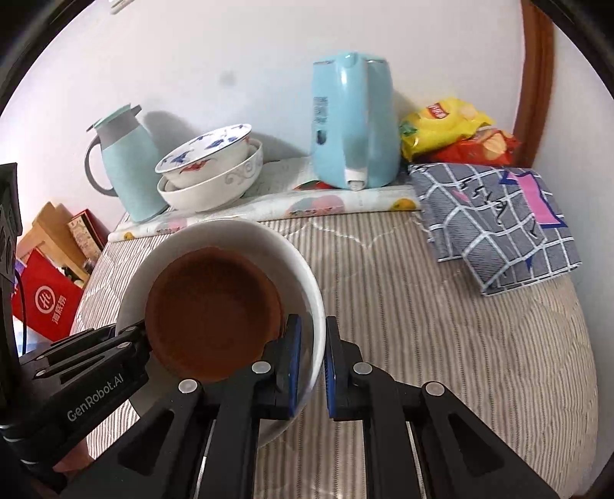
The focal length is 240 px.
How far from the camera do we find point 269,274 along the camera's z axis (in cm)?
13.2

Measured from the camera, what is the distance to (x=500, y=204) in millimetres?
243

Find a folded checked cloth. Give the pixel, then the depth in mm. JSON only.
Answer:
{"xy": [495, 218], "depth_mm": 239}

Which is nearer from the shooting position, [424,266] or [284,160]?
[424,266]

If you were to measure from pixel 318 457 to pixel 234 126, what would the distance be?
1.693 feet

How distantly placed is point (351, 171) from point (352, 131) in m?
0.086

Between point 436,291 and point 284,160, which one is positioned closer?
point 436,291

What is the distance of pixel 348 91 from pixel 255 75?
9.67 inches

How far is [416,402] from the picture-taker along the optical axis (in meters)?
0.063

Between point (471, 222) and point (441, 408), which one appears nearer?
point (441, 408)

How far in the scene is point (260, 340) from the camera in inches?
4.39

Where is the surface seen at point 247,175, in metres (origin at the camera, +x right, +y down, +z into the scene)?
(-0.096, -0.130, 0.328)

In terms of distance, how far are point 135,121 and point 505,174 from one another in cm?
63.6

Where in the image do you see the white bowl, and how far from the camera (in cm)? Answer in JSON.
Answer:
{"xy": [238, 238], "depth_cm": 13.0}

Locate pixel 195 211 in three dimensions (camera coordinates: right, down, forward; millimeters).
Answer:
(-185, -80, 338)

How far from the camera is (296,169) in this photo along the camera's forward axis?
0.423 metres

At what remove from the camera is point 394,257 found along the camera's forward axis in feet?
0.907

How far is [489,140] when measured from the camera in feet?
0.819

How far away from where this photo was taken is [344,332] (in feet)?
0.755
